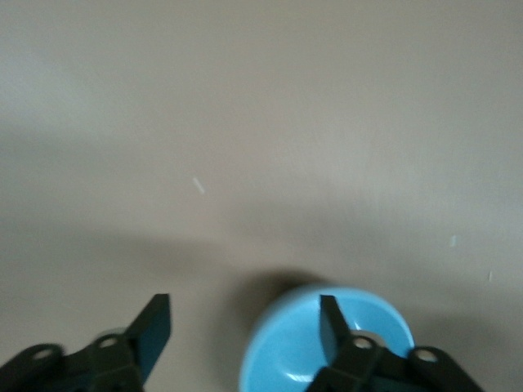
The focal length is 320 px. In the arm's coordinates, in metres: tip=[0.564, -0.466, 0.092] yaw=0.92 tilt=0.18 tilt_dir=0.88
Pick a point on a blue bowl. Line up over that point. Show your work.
Blue bowl: pixel (283, 358)
Where the gripper would land: (230, 267)
Offset right in the picture ≈ 0.037 m
Offset up in the picture ≈ -0.069 m
Picture right, in the arm's axes = (cos(yaw), sin(yaw)) = (cos(0.92), sin(0.92)) = (0.606, 0.796)
Picture up, in the arm's axes = (-sin(yaw), cos(yaw)) = (-0.796, 0.606)
Move = offset right × picture right + offset up × picture up = 0.037 × (0.606, 0.796) + (-0.069) × (-0.796, 0.606) = (0.077, -0.012) m
Target = tip + move = (0.564, -0.466) + (0.077, -0.012) = (0.641, -0.478) m
Distance to move = √(0.077² + (-0.012)²) = 0.078 m
Lined up before moving (within 0.02 m)? 0.078 ≥ 0.02, so no
